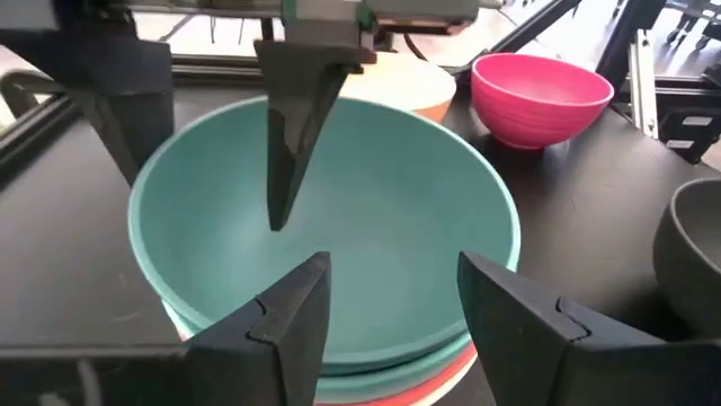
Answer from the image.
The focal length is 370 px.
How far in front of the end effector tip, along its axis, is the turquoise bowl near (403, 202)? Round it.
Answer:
Roughly 10cm ahead of the tips.
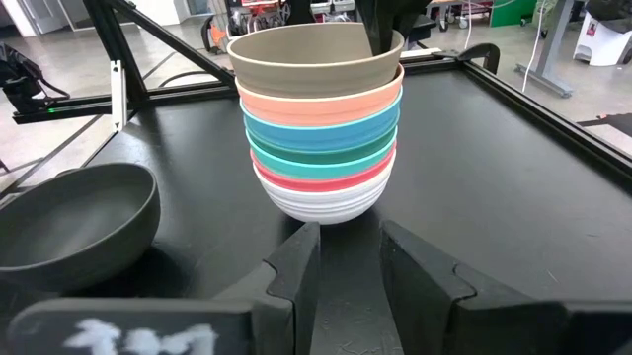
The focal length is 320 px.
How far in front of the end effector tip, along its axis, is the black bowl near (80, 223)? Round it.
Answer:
Roughly 22cm ahead of the tips.
